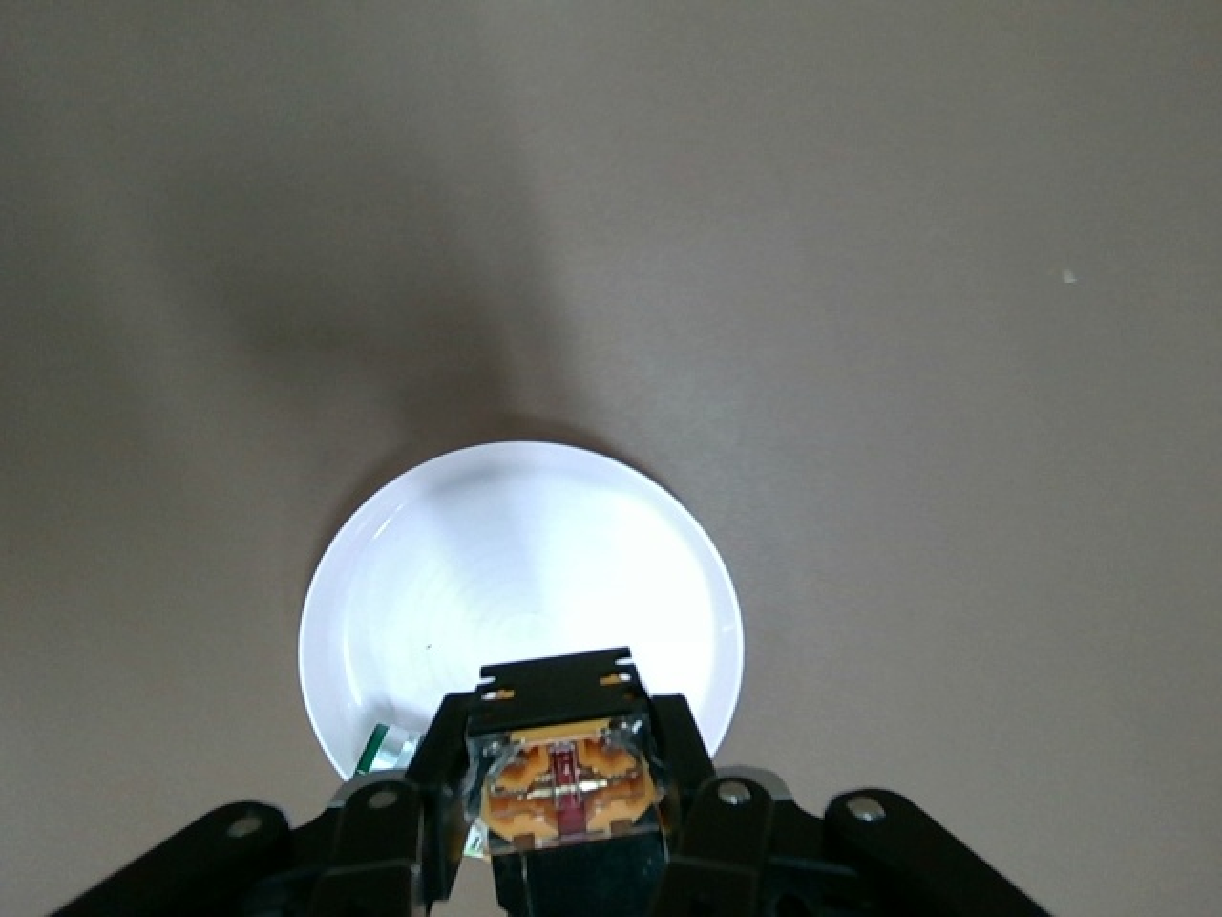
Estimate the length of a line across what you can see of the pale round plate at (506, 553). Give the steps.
Real span ≈ 17.9 cm
Opposite edges: (302, 618), (732, 588)
Span in the image = sqrt((732 - 302)^2 + (618 - 588)^2) = 431 px
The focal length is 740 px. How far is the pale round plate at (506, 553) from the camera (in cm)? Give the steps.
Depth = focal length * real span / span in the image = 740 * 17.9 / 431 = 30.7 cm
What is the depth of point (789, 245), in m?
0.31
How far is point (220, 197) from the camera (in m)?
0.29
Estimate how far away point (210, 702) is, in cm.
31.9
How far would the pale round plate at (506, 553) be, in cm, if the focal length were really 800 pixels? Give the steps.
Depth = focal length * real span / span in the image = 800 * 17.9 / 431 = 33.2 cm
